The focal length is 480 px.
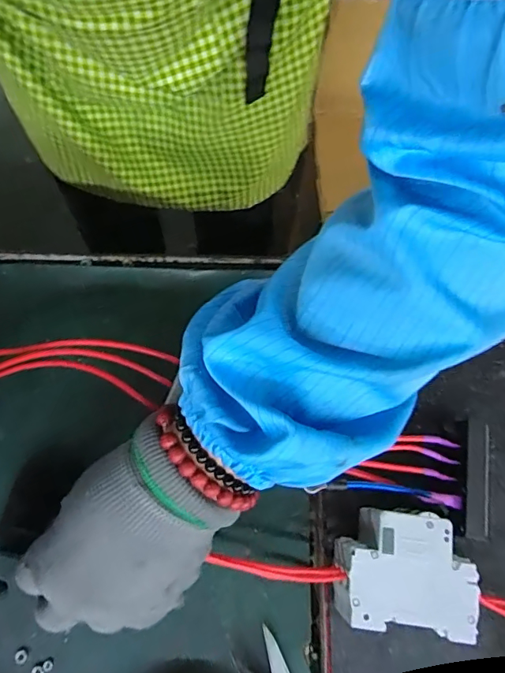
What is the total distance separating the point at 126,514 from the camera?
23.1 cm

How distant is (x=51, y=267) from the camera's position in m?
0.398

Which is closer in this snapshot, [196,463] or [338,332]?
[338,332]

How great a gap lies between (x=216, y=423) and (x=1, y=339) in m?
0.253

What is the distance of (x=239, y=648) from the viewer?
0.311m

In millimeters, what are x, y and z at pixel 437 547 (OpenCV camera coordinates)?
(113, 128, 291)

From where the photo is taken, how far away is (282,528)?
1.110ft

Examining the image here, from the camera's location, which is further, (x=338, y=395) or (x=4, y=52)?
(x=4, y=52)

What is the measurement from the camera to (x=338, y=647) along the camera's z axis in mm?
318

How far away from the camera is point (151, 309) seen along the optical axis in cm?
38.8

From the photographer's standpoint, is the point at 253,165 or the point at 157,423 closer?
the point at 157,423

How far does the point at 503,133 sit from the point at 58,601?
275 mm

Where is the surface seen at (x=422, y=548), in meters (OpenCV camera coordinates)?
(0.104, 0.129, 0.291)

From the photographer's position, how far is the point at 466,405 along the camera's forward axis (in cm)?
37.2

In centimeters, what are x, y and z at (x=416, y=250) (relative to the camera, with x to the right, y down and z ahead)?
(6.3, -3.3, 18.5)

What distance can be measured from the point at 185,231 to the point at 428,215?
0.790m

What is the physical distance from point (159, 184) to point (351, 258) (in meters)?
0.460

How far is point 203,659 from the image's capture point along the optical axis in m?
0.306

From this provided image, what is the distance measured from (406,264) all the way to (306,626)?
25.7cm

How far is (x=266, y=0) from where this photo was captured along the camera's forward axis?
0.375m

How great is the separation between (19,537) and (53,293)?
0.185 metres

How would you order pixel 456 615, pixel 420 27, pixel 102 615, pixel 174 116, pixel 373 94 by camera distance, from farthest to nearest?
pixel 174 116 → pixel 456 615 → pixel 102 615 → pixel 373 94 → pixel 420 27

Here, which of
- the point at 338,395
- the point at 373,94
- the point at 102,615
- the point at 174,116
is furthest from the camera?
the point at 174,116
